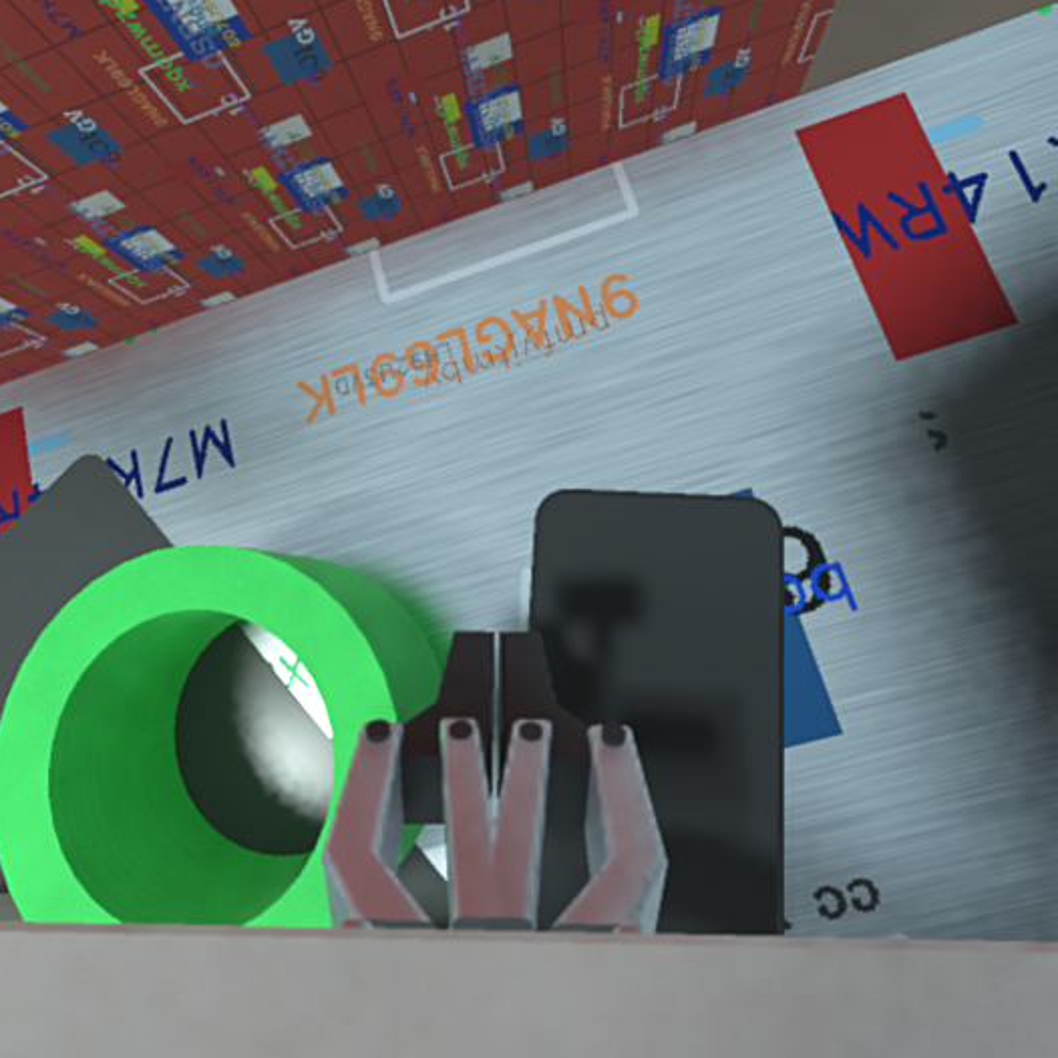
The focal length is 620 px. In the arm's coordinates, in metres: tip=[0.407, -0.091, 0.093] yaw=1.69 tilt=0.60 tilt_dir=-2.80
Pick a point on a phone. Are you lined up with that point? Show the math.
Phone: at (686, 682)
Where the gripper would land, going straight down: (518, 647)
Error right in the image ≈ 0.048 m
Error up in the image ≈ -0.008 m
Image right, in the arm's axes = (cos(yaw), sin(yaw)) = (cos(1.69), sin(1.69)) = (-0.119, 0.993)
Image up, in the arm's axes = (-sin(yaw), cos(yaw)) = (-0.993, -0.119)
Move = error right × image right + error up × image up = 0.048 × (-0.119, 0.993) + (-0.008) × (-0.993, -0.119) = (0.002, 0.049) m
New position = tip + move = (0.407, -0.091) + (0.002, 0.049) = (0.409, -0.042) m
Length of the move = √(0.002² + 0.049²) = 0.049 m
Lined up (within 0.02 m)? 0.049 ≥ 0.02, so no
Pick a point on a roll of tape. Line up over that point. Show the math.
Roll of tape: at (113, 737)
Where the gripper would land, going straight down: (518, 647)
Error right in the image ≈ -0.113 m
Error up in the image ≈ -0.026 m
Image right, in the arm's axes = (cos(yaw), sin(yaw)) = (cos(1.69), sin(1.69)) = (-0.119, 0.993)
Image up, in the arm's axes = (-sin(yaw), cos(yaw)) = (-0.993, -0.119)
Move = error right × image right + error up × image up = -0.113 × (-0.119, 0.993) + (-0.026) × (-0.993, -0.119) = (0.039, -0.109) m
New position = tip + move = (0.407, -0.091) + (0.039, -0.109) = (0.446, -0.200) m
Length of the move = √(0.039² + (-0.109)²) = 0.116 m
Already lined up (within 0.02 m)? 0.116 ≥ 0.02, so no
